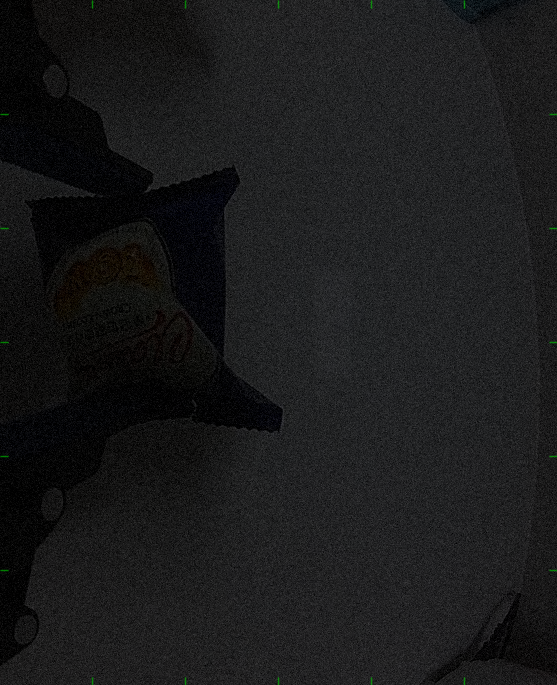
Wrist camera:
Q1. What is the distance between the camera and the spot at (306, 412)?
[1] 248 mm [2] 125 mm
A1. [1]

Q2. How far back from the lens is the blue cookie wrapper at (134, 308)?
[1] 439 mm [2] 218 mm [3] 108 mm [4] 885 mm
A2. [3]

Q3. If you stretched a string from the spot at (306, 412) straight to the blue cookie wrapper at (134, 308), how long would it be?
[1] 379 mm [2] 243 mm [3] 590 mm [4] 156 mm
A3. [4]

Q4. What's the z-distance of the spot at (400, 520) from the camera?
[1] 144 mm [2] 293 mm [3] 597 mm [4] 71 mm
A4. [2]

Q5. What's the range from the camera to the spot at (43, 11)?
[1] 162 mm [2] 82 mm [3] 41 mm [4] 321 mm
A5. [1]

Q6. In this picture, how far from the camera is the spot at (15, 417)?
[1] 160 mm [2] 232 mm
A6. [1]

